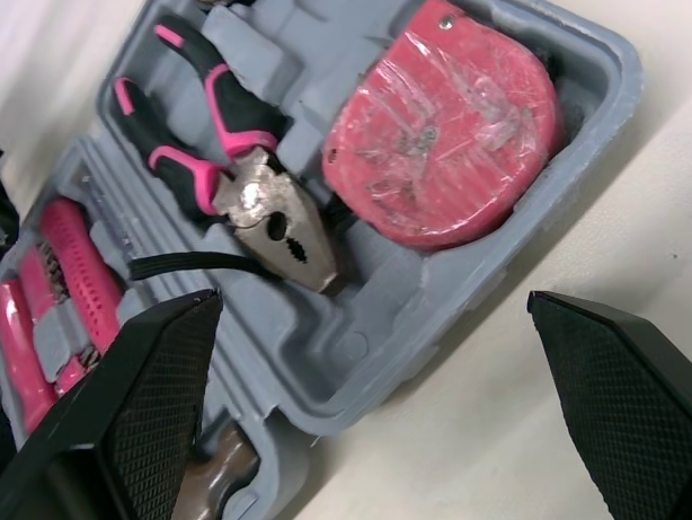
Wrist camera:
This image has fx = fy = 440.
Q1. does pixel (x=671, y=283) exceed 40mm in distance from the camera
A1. Yes

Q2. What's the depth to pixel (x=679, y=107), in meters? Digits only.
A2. 0.099

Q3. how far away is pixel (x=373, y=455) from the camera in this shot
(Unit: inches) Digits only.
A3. 5.1

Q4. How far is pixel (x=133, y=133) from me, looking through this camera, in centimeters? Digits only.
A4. 18.7

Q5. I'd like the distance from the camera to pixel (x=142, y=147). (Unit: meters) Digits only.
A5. 0.183

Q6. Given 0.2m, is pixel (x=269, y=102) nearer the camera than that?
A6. Yes

